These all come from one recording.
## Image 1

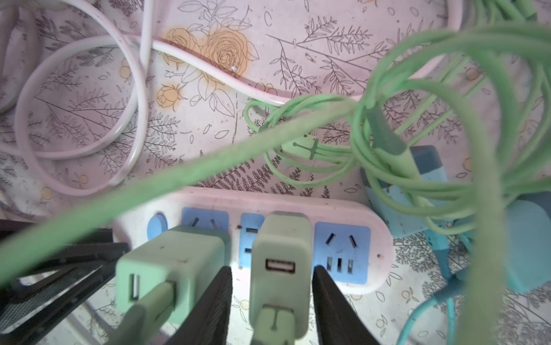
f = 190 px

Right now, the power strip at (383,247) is 7.2 centimetres from the gripper tips.
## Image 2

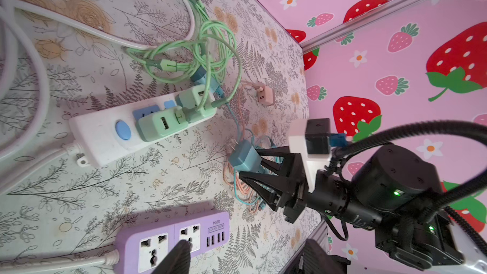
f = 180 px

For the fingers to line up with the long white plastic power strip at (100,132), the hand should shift 15.2 centimetres to the left.
